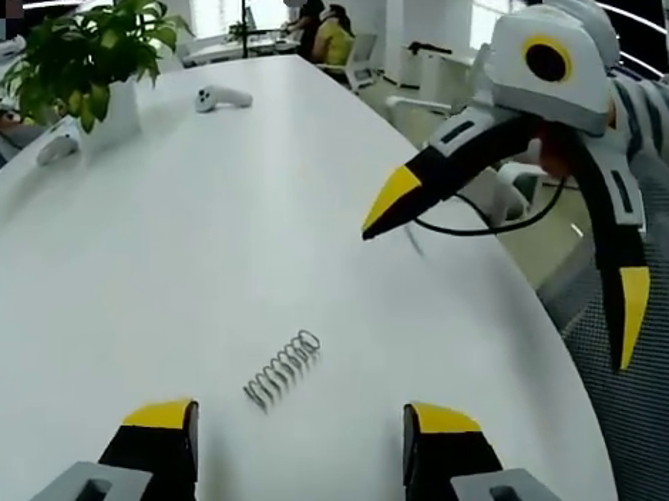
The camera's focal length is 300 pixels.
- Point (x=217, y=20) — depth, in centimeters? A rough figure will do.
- about 360 cm
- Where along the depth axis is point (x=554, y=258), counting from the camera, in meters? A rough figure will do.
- about 1.39 m
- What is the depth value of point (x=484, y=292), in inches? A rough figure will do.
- about 9 in
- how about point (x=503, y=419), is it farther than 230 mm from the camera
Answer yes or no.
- no
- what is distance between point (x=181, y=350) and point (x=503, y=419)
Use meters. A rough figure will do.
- about 0.21 m
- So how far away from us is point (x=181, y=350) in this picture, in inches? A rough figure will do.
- about 7 in
